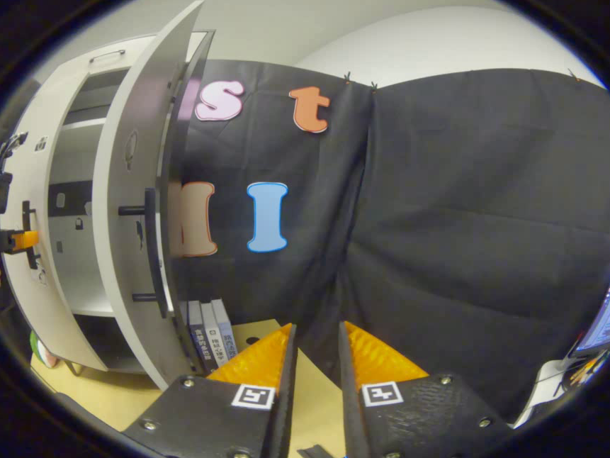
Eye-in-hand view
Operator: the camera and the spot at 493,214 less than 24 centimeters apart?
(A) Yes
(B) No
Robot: B
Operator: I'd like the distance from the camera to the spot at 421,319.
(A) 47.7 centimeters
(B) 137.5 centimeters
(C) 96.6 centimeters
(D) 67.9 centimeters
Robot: D
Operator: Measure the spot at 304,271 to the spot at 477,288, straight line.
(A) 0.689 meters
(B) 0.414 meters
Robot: A
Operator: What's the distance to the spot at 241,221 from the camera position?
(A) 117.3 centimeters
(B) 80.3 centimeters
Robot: B
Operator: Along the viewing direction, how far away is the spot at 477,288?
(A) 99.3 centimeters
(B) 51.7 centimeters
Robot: B
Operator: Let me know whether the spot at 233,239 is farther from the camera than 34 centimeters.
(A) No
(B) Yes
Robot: B
